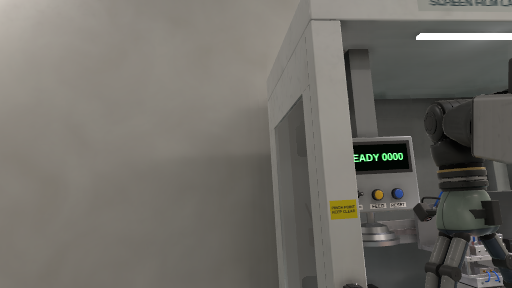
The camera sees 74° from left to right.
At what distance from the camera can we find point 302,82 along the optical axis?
34.77 inches

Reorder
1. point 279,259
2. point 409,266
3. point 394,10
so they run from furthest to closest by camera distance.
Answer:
point 409,266 → point 279,259 → point 394,10

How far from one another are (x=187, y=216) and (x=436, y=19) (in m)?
1.216

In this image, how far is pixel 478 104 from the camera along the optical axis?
1.213ft

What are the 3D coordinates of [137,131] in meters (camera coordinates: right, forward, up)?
(-0.553, 1.575, 0.058)

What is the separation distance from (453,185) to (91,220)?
146.2 cm

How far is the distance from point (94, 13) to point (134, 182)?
85.0 centimetres

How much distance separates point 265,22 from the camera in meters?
1.739

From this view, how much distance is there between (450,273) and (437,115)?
206mm

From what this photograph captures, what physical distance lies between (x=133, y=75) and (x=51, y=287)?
99.3 cm

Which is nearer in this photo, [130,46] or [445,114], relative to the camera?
[445,114]

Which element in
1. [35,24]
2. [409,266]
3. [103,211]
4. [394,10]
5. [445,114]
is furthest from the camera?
[35,24]

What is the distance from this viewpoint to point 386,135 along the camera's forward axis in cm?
148.8

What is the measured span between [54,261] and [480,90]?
198.0 cm

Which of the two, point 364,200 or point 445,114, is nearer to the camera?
point 445,114

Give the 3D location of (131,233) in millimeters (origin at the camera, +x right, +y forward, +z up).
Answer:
(-553, 1500, -397)

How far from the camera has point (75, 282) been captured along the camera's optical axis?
144.2 cm

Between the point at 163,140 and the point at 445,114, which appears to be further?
the point at 163,140

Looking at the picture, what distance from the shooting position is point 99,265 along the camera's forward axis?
1464 mm

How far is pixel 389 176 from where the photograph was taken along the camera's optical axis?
2.957 feet

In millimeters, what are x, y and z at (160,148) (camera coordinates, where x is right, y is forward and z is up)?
(-445, 1575, -21)

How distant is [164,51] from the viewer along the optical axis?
5.422ft

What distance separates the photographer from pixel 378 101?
59.45 inches
